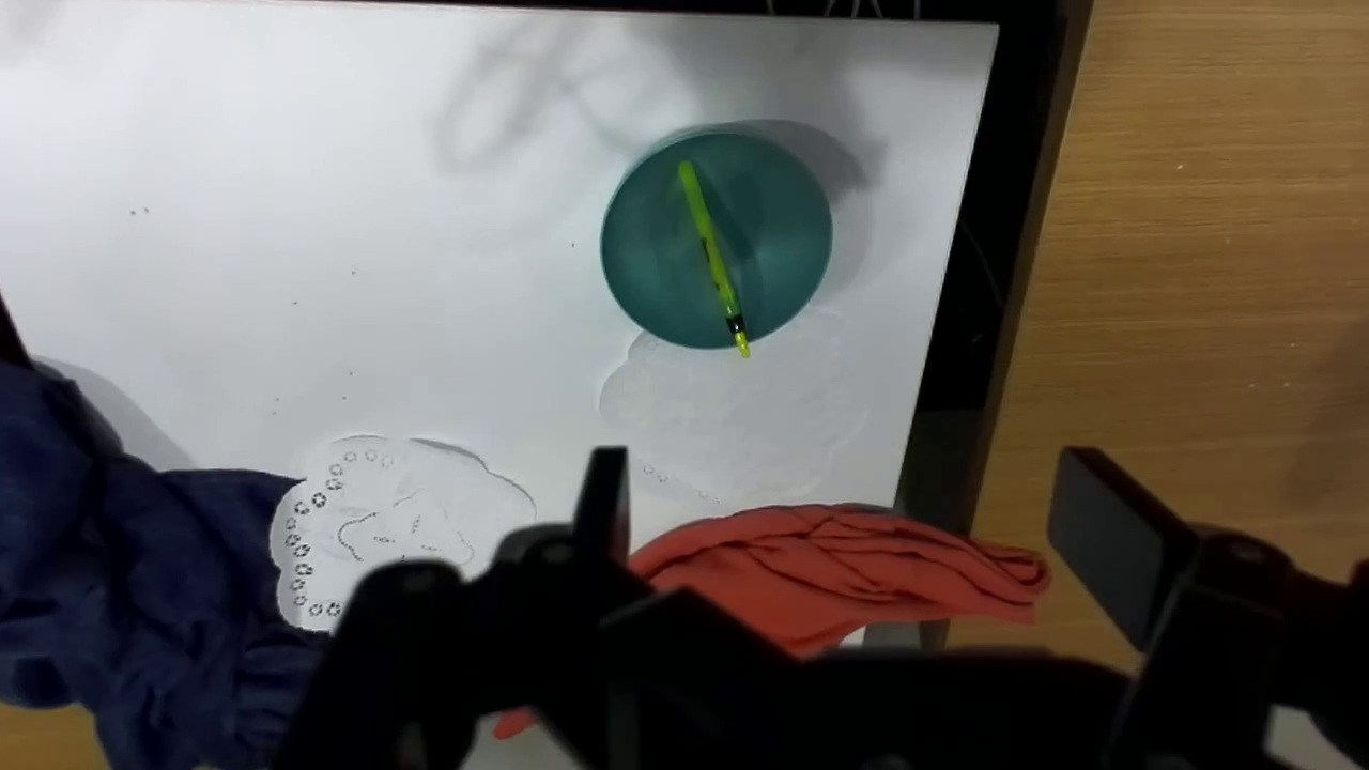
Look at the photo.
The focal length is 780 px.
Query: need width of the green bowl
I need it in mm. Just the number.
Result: 173
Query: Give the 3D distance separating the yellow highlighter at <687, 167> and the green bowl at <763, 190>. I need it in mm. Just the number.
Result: 64
